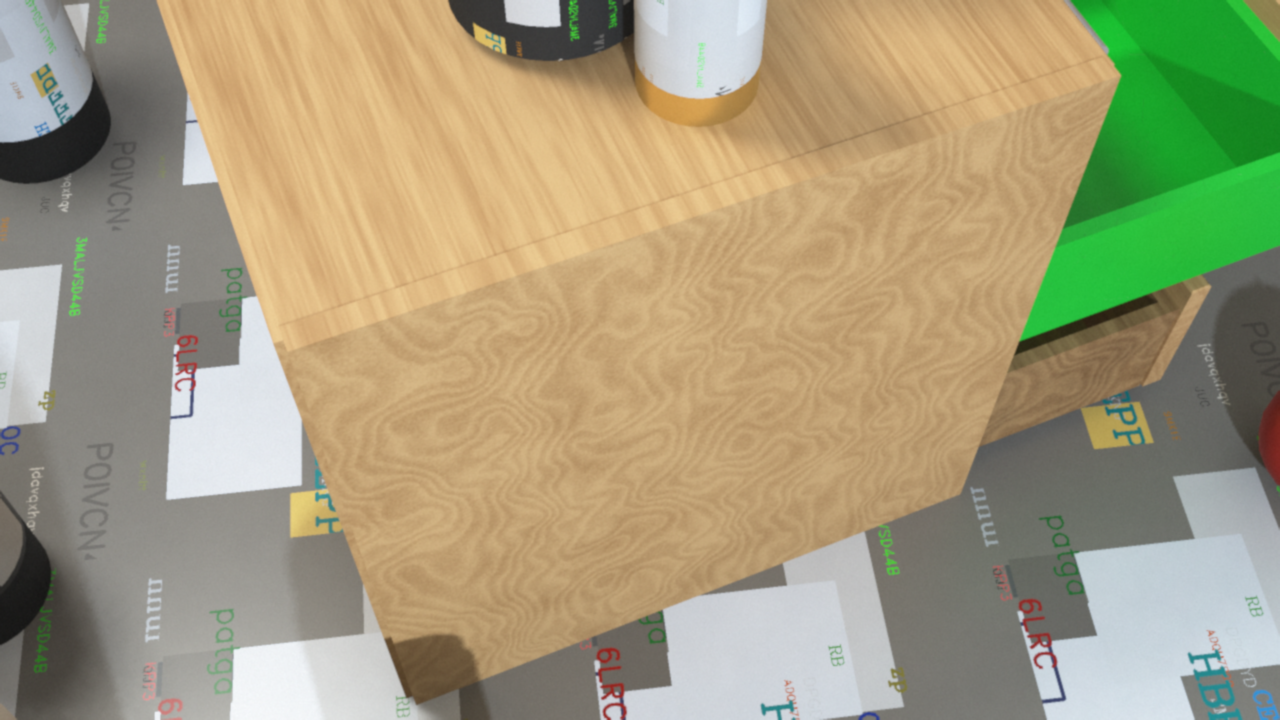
Input: The spot at pixel (777,497) and the spot at pixel (913,39): distance (cm)? Tell me briefly.
Output: 25.8 centimeters
Input: depth of the spot at pixel (913,39)
(in cm) Answer in a sentence.
Output: Its depth is about 56.5 centimeters.
Input: Quick one: depth of the spot at pixel (66,623) (cm)? Answer in a sentence.
Output: I'd estimate 79.3 centimeters.
